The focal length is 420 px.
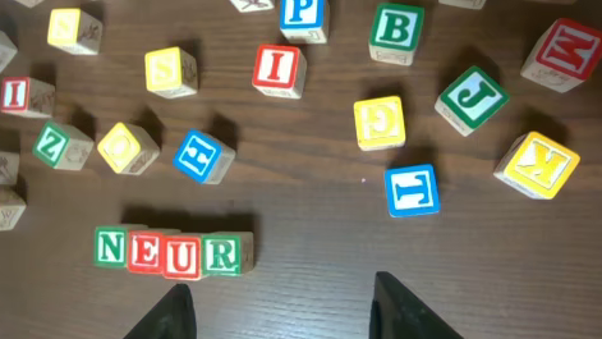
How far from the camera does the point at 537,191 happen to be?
25.2 cm

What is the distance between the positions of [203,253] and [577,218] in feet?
0.81

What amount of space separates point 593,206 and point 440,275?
0.10 metres

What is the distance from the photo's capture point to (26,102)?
1.100ft

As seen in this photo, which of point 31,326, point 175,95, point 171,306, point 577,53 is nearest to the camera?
point 171,306

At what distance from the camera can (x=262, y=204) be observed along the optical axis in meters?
0.32

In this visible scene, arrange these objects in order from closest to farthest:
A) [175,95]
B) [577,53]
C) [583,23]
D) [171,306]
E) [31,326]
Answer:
1. [171,306]
2. [577,53]
3. [583,23]
4. [175,95]
5. [31,326]

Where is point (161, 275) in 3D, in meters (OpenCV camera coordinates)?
(-0.114, 0.087, 0.332)

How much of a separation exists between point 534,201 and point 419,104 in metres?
0.10

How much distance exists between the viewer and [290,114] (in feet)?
1.04

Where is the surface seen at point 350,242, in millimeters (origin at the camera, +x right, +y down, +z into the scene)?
(35, 52, 303)

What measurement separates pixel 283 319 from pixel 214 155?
0.431 ft

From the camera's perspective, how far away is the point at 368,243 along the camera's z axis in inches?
11.80

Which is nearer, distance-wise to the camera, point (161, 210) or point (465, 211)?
point (465, 211)

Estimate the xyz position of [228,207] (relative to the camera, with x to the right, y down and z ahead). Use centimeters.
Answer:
(-5.8, 3.0, 32.3)

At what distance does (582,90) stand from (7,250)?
481 millimetres

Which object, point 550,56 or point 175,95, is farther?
point 175,95

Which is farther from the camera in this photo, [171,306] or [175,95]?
[175,95]

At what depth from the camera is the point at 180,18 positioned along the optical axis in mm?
342

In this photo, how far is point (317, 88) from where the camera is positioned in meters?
0.31

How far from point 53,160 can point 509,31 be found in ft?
1.17

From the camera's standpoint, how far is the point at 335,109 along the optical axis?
31.1 cm

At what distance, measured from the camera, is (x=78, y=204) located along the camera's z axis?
0.35 metres
